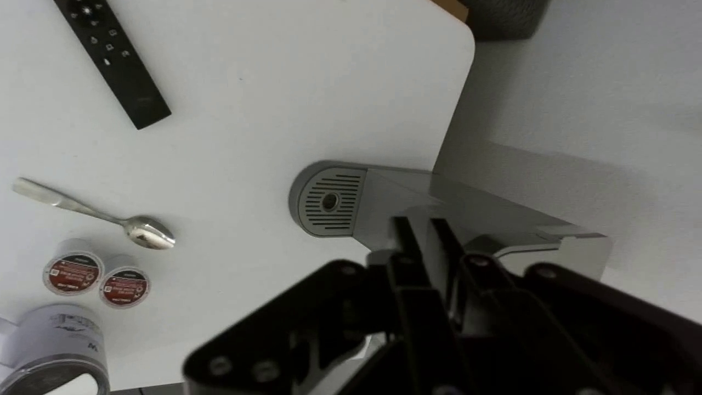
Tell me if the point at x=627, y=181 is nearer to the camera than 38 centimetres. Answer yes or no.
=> no
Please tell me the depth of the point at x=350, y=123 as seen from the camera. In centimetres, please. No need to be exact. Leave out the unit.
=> 57
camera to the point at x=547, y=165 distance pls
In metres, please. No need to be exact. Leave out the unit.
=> 0.79
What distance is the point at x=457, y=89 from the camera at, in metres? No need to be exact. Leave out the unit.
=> 0.67
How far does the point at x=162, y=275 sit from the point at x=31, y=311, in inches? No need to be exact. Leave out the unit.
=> 5
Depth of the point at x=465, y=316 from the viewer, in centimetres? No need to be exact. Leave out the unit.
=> 13
